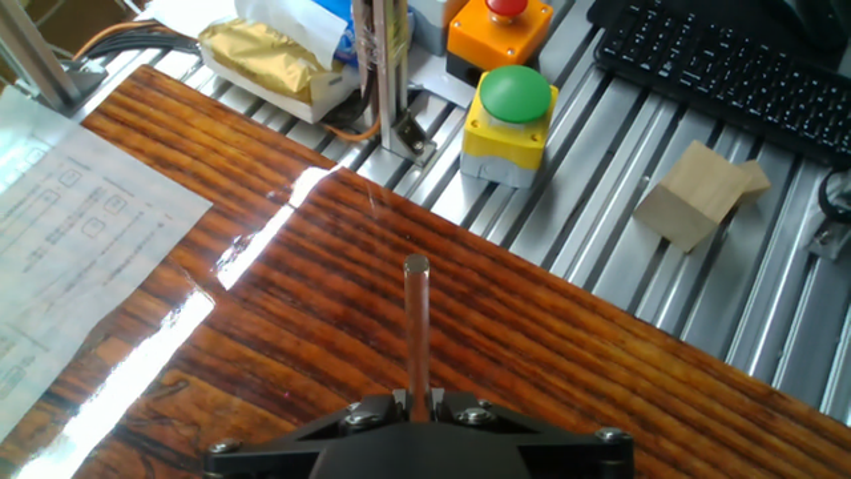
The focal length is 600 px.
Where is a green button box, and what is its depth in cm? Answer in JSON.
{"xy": [512, 119], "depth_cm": 49.3}
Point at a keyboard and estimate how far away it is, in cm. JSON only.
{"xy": [745, 60], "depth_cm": 62.0}
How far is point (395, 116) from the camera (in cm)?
53.9
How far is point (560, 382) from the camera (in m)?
0.477
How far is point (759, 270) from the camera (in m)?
0.532
